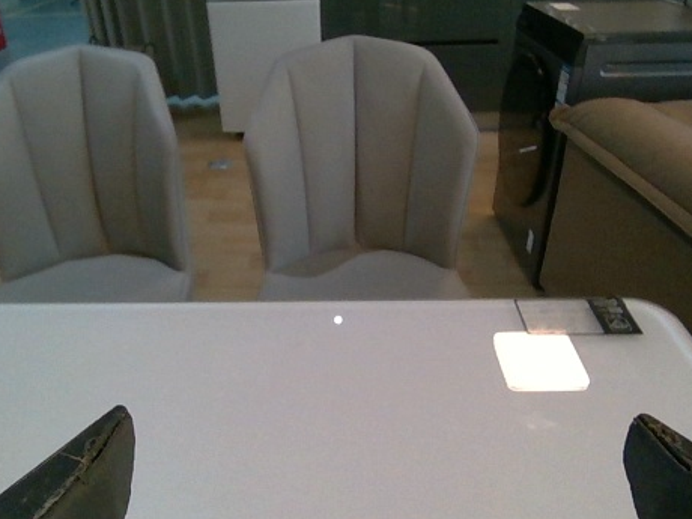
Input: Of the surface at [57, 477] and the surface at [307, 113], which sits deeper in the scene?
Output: The surface at [307, 113] is farther.
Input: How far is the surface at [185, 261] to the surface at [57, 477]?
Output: It comes to 1.37 m.
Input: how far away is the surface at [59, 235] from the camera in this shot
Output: The depth is 1.36 m.
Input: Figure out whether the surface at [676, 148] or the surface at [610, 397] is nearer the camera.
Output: The surface at [610, 397].
